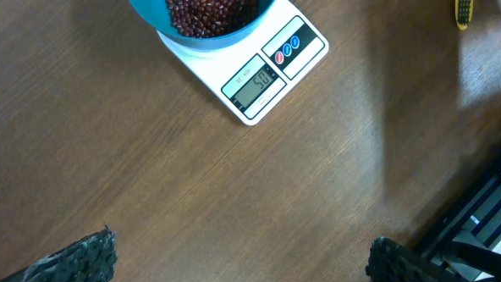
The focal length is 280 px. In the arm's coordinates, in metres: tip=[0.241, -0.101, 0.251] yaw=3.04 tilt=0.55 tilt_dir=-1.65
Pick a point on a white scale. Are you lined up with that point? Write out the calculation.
White scale: at (250, 71)
Going straight down, the gripper lands at: (248, 198)
Offset right in the picture ≈ 0.002 m
Offset up in the picture ≈ 0.161 m
Picture right, in the arm's axes = (cos(yaw), sin(yaw)) = (cos(3.04), sin(3.04)) = (-0.995, 0.101)
Picture up, in the arm's axes = (-sin(yaw), cos(yaw)) = (-0.101, -0.995)
Move = offset right × picture right + offset up × picture up = 0.002 × (-0.995, 0.101) + 0.161 × (-0.101, -0.995) = (-0.018, -0.160) m
New position = tip + move = (0.241, -0.101) + (-0.018, -0.160) = (0.223, -0.261) m
Distance to move = √((-0.018)² + (-0.160)²) = 0.161 m
Lined up (within 0.02 m)? 0.161 ≥ 0.02, so no
